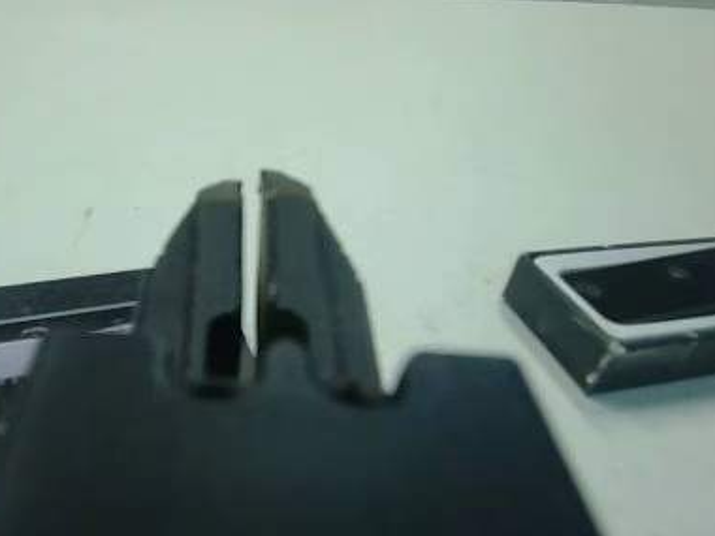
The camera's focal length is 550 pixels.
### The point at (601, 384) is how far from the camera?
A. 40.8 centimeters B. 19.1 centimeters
B

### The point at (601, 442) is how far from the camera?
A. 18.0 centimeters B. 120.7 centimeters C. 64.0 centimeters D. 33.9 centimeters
A

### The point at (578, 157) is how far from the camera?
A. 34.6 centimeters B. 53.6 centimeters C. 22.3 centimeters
A

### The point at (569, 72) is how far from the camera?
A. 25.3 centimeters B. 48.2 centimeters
B

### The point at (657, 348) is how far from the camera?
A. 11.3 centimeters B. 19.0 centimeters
B

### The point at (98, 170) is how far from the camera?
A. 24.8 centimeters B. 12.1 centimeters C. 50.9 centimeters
A

